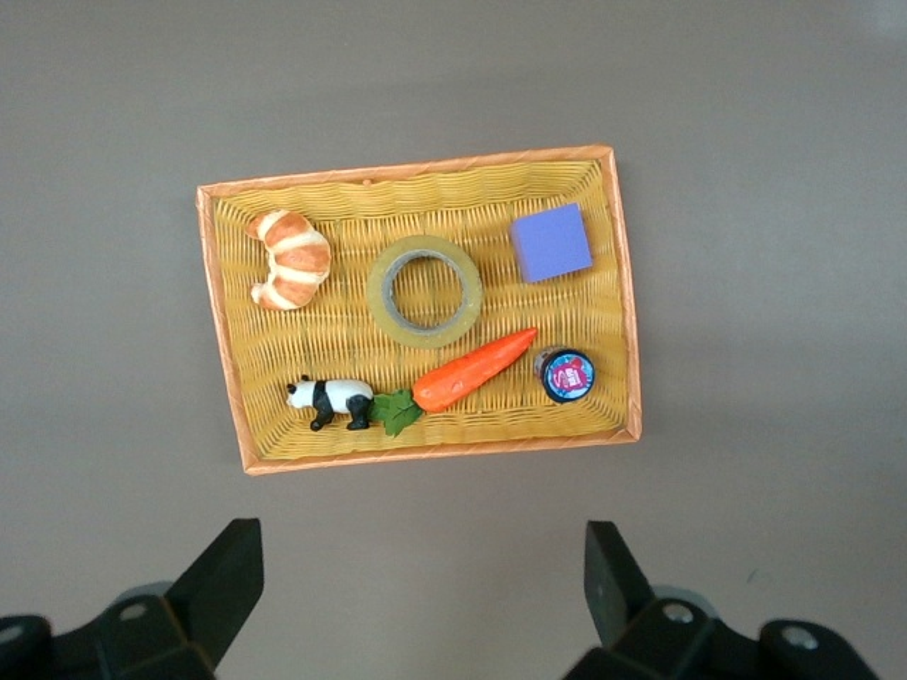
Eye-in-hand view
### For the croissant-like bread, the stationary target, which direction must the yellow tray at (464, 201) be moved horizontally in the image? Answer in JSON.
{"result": "left"}

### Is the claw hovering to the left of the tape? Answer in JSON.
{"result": false}

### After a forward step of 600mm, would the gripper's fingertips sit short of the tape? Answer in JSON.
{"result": false}

